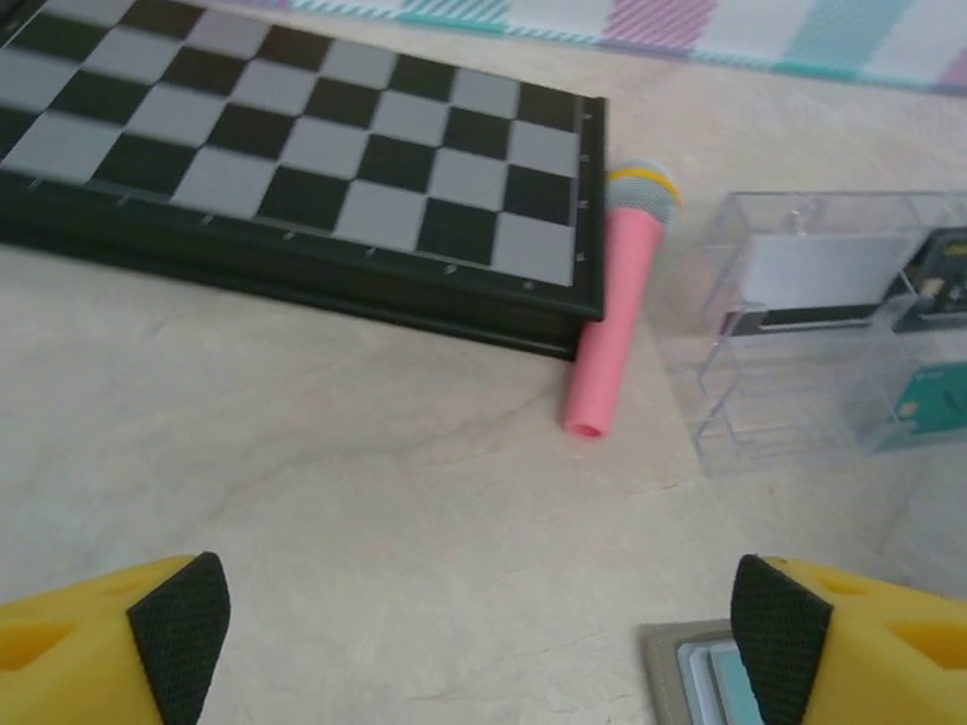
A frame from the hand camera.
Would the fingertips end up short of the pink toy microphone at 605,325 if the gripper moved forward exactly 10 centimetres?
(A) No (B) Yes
B
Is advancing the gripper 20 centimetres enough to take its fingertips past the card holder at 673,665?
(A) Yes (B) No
A
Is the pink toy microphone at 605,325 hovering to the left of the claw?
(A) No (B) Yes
A
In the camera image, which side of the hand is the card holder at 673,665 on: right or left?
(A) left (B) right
B
